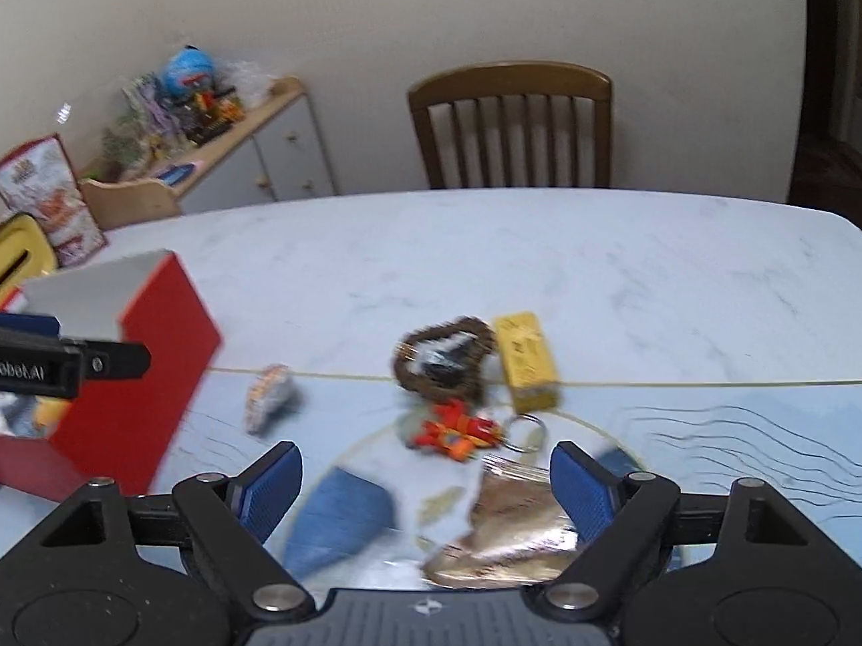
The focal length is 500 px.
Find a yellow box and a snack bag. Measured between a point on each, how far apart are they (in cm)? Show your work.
Yellow box: at (526, 360), depth ≈ 33.3 cm
Snack bag: at (48, 200), depth ≈ 61.3 cm
Gap across the image ≈ 71.2 cm
Depth gap = 61.3 - 33.3 = 28.0 cm
Total distance = √(gap across the image² + depth gap²) = √(71.2² + 28.0²) = 76.5 cm
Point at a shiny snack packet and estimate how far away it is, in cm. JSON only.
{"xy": [512, 537], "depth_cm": 23.4}
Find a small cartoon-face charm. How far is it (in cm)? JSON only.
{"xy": [268, 397], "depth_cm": 35.0}
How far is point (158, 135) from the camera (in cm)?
94.0
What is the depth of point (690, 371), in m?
0.334
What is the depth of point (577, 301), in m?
0.412
